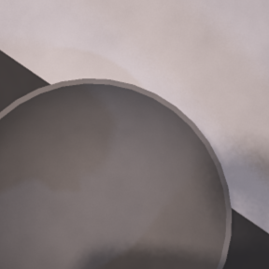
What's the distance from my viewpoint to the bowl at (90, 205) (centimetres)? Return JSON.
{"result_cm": 20.4}
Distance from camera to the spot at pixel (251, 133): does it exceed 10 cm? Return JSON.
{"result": true}
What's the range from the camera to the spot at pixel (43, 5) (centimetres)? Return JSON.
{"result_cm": 21.8}
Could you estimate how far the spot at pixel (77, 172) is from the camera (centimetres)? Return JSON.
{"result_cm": 20.6}
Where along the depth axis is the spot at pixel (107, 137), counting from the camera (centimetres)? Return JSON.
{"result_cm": 20.4}
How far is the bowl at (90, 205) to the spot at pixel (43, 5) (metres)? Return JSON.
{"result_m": 0.154}
